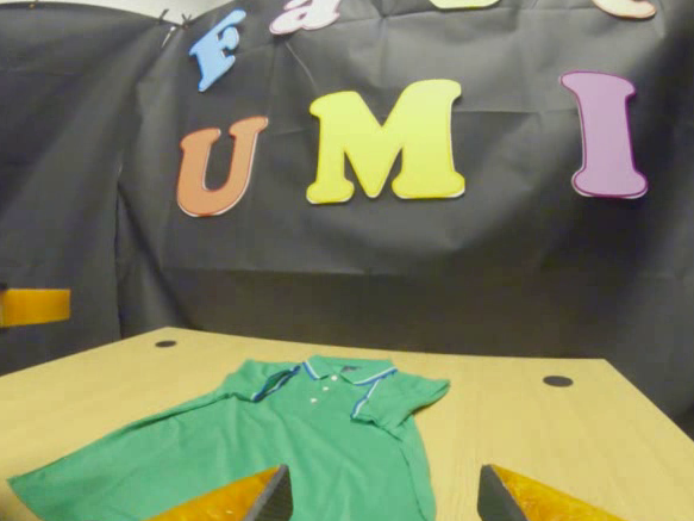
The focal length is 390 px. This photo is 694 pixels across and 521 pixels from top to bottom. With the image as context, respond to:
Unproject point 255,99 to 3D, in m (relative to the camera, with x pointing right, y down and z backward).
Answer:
(-0.265, -0.515, -0.960)

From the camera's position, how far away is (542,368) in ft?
1.996

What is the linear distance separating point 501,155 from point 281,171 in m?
0.499

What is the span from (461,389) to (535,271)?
296 mm

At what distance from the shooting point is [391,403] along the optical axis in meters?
0.494

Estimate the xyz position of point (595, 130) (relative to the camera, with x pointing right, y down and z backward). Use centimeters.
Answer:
(46.0, -30.4, -57.8)

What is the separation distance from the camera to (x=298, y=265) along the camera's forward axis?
33.07 inches

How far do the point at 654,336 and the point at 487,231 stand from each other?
0.417 meters

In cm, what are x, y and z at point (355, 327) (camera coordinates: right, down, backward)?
(1.7, 16.4, -81.7)

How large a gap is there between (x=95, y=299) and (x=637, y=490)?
1286 millimetres

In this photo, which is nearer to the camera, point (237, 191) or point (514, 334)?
point (514, 334)

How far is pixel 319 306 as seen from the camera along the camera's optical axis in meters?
0.836

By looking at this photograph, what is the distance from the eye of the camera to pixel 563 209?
2.028 feet

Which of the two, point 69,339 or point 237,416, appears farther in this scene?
point 69,339

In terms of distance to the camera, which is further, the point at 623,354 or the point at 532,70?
the point at 532,70

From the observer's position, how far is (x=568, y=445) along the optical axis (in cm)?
34.9

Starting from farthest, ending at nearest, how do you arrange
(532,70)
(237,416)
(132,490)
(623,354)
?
(532,70), (623,354), (237,416), (132,490)

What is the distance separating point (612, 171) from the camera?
56.6 cm

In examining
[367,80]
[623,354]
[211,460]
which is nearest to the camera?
[211,460]

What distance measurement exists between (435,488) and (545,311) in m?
0.492

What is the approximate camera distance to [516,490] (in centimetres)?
10.1

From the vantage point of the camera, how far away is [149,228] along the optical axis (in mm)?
1007

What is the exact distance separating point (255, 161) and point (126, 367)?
0.623 meters
